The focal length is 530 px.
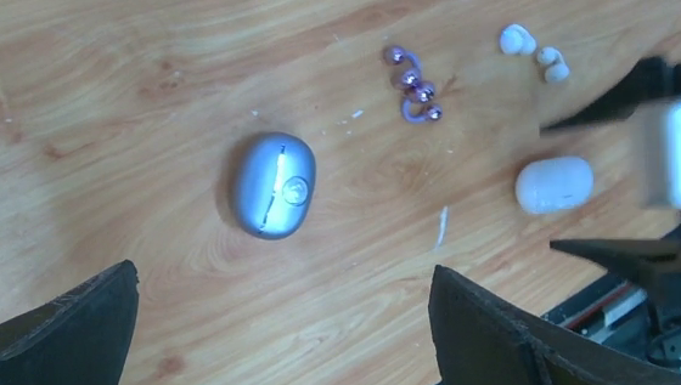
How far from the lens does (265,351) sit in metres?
0.334

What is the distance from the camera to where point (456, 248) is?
39.8cm

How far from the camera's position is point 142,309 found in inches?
11.68

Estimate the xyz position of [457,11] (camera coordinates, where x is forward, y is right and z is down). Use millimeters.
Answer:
(381, 80, -126)

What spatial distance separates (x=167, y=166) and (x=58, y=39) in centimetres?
8.8

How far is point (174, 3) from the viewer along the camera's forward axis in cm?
29.2

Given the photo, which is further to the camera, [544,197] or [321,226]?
[544,197]

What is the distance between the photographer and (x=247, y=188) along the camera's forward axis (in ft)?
0.972

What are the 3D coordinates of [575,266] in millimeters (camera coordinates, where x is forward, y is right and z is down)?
(458, 195, 63)

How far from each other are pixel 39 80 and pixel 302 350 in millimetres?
227

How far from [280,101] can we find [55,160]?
0.441 feet

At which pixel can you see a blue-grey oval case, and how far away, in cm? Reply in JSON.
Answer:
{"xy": [274, 185], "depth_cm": 29.9}

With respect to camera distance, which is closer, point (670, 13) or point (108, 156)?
point (108, 156)

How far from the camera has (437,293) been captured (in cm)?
14.2

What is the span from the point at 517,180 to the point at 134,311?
329mm

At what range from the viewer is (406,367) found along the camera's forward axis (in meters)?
0.387

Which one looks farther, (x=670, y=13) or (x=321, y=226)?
(x=670, y=13)

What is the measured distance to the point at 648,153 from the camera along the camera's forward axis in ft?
0.741

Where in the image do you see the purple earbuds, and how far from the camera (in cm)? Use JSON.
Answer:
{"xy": [411, 88], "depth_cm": 36.0}
